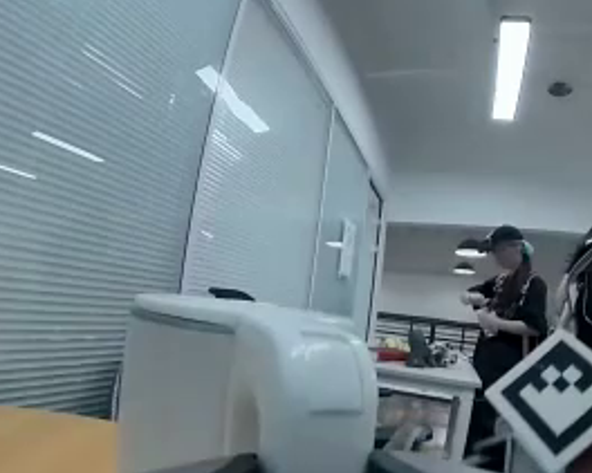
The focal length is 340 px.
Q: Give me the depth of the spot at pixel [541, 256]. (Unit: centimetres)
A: about 381.4 cm
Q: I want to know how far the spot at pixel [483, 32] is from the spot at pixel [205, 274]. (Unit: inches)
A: about 118.7 in
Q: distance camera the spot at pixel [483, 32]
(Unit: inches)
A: about 99.5 in
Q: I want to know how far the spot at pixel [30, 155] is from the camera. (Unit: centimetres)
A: about 65.2 cm
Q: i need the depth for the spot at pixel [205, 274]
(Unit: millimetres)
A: about 1185 mm
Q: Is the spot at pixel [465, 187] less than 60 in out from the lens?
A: nope
